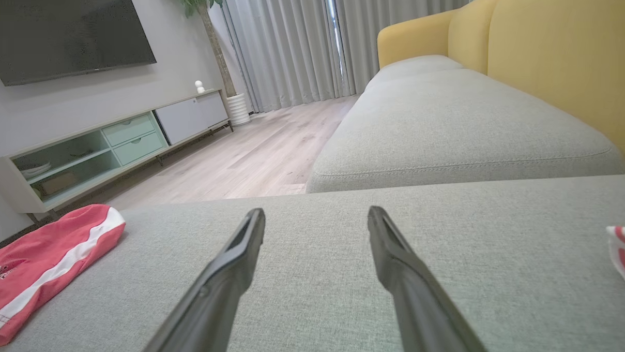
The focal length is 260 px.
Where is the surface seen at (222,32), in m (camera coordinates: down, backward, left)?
(-1.925, -3.541, 1.208)

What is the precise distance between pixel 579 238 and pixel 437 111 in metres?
0.504

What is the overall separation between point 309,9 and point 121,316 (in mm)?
3740

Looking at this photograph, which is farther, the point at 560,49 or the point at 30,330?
the point at 560,49

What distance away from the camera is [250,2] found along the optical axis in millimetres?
3426

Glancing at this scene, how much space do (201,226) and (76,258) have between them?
16.0cm

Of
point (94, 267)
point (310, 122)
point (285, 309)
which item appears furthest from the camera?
point (310, 122)

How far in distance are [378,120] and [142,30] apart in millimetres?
2692

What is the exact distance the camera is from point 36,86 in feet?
5.577

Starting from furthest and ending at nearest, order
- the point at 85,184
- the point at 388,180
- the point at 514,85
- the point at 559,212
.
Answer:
the point at 85,184 > the point at 514,85 > the point at 388,180 > the point at 559,212

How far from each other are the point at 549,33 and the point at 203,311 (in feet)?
3.189

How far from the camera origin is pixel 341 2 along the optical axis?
313.1 cm

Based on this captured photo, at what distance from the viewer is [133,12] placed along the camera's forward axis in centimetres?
231.0

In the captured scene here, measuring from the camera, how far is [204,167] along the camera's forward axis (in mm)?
1981

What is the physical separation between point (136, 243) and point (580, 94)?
881 mm

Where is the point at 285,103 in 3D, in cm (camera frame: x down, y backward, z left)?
(-106.7, -385.9, 40.4)

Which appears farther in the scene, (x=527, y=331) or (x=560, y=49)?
(x=560, y=49)

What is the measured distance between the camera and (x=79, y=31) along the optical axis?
6.244 feet

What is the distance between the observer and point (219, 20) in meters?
3.496

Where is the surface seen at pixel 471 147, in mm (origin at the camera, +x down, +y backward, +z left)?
(-50, -451, -281)

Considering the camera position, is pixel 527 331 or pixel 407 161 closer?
pixel 527 331

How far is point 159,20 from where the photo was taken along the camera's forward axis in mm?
2654

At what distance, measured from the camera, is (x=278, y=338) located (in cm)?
16.3
